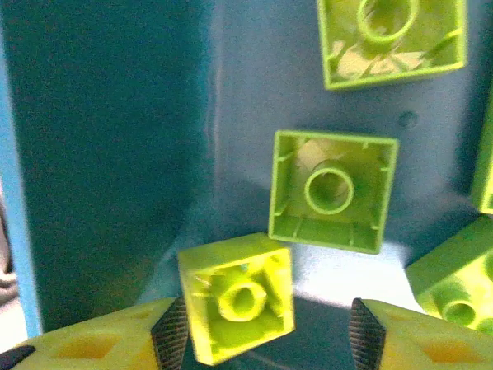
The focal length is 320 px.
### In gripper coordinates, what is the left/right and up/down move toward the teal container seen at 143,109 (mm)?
In the tool frame, pointing the fingers straight at the teal container seen at 143,109 calls for a shift of 35 mm left and 55 mm up.

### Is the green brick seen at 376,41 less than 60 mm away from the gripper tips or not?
no

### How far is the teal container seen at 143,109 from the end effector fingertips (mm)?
That's about 68 mm.

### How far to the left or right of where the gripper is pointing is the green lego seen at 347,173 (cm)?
For the green lego seen at 347,173: 2.3 cm right.

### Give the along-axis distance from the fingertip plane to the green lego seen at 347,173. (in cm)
2.1 cm or so.

